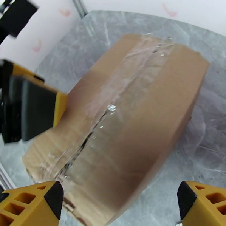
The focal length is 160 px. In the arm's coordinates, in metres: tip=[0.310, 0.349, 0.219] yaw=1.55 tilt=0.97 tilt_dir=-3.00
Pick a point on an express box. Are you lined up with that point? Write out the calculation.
Express box: pixel (127, 121)
Going straight down, the gripper lands at: (133, 189)
Offset right in the picture ≈ -0.003 m
Offset up in the picture ≈ 0.063 m
Picture right, in the arm's axes = (cos(yaw), sin(yaw)) = (cos(1.55), sin(1.55)) = (0.021, 1.000)
Picture up, in the arm's axes = (-sin(yaw), cos(yaw)) = (-1.000, 0.021)
Move = offset right · picture right + offset up · picture up = -0.003 · (0.021, 1.000) + 0.063 · (-1.000, 0.021) = (-0.063, -0.002) m
New position = tip + move = (0.310, 0.349) + (-0.063, -0.002) = (0.247, 0.347) m
Length of the move = √((-0.063)² + (-0.002)²) = 0.063 m
Lined up (within 0.02 m)? 0.063 ≥ 0.02, so no
